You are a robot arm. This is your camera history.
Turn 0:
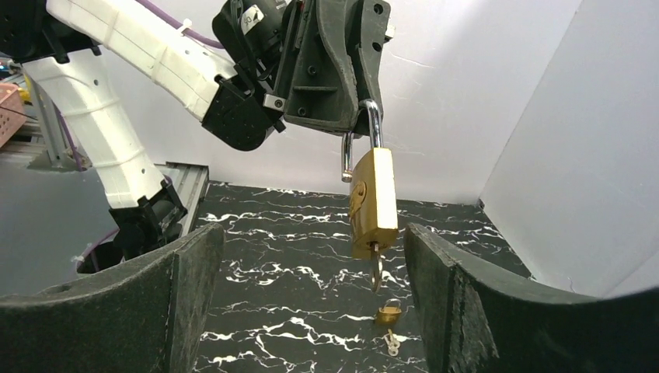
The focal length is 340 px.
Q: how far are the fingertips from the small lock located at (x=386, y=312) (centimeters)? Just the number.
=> 42.6
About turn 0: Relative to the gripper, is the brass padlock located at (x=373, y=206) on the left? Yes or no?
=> No
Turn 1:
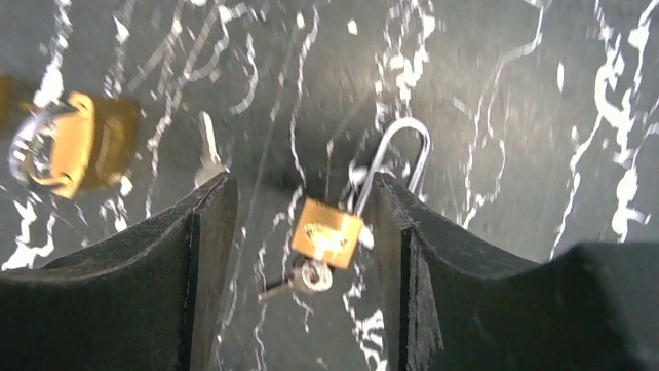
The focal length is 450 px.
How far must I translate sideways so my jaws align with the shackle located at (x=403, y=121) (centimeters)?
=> right 4.7
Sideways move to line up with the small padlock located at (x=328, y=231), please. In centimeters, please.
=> right 0.9
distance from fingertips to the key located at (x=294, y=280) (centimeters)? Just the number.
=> 10.0
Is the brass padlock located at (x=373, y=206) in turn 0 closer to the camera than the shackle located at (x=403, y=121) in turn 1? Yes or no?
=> Yes
